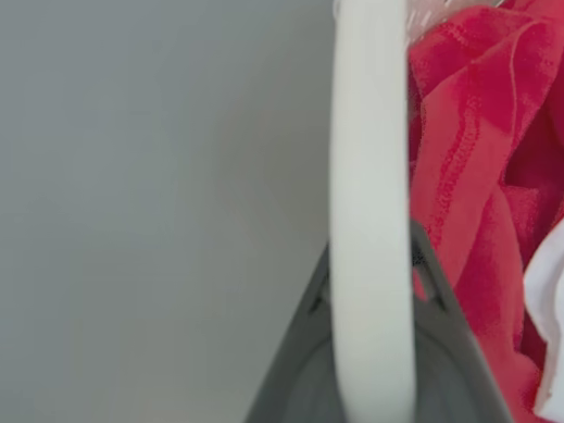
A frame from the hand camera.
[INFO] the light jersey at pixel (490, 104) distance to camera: 12.8 centimeters
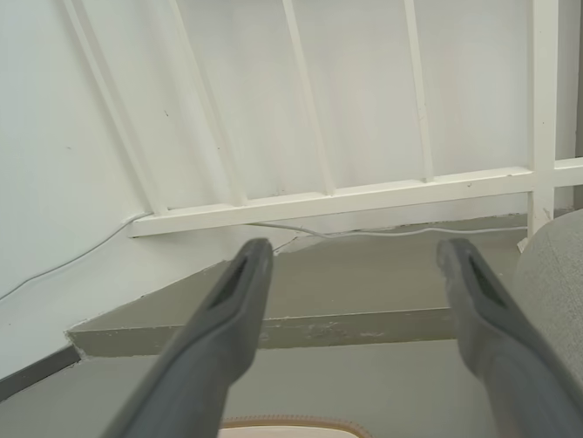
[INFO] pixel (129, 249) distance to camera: 102.8 centimeters
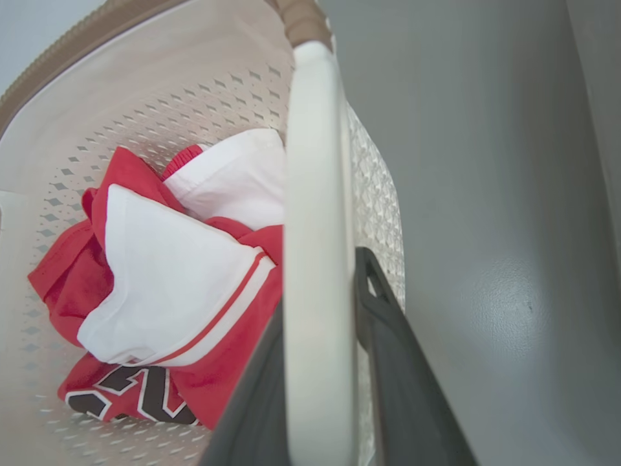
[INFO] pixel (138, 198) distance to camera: 21.0 centimeters
